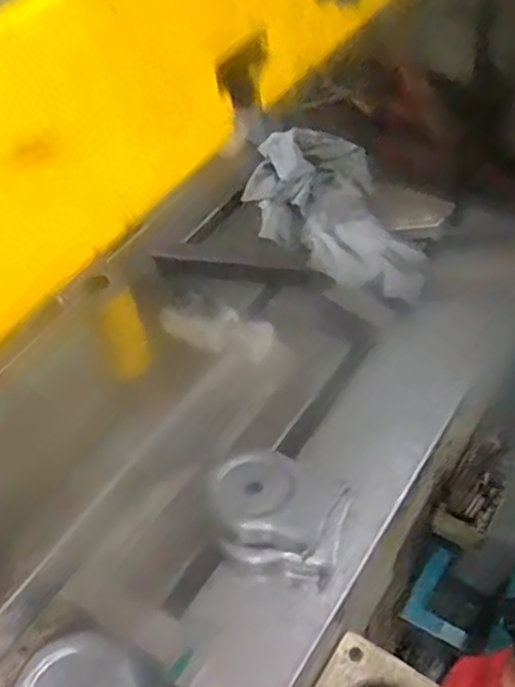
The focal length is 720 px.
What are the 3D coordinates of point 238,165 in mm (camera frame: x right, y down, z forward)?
(-27, -263, 1075)

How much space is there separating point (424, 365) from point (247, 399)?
0.261m

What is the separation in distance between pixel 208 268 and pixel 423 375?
30.8 cm

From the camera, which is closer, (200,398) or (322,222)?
(200,398)

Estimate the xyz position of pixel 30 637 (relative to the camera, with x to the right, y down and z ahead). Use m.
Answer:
(-0.194, 0.252, 0.616)

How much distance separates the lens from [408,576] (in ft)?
3.529

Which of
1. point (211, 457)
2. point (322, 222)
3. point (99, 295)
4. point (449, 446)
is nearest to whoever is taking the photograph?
point (99, 295)

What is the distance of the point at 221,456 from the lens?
2.309 feet

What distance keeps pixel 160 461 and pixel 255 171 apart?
1.796 ft

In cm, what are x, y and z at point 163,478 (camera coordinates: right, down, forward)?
(-8.9, 12.8, 68.4)

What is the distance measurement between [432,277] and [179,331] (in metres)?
0.391

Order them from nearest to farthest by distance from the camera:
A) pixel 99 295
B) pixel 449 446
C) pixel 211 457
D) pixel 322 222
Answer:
pixel 99 295, pixel 211 457, pixel 449 446, pixel 322 222

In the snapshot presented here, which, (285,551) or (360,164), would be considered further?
(360,164)

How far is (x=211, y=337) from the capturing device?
2.212 feet

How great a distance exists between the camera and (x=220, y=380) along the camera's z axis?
2.248ft

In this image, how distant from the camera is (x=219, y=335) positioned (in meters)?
0.673

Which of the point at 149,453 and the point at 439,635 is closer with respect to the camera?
the point at 149,453

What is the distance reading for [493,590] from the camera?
1.690 m

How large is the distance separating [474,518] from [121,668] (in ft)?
1.953

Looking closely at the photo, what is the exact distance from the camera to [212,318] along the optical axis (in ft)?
2.184

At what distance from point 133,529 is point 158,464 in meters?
0.064

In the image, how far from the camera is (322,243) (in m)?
0.948

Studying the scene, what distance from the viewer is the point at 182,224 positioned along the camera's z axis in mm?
1076
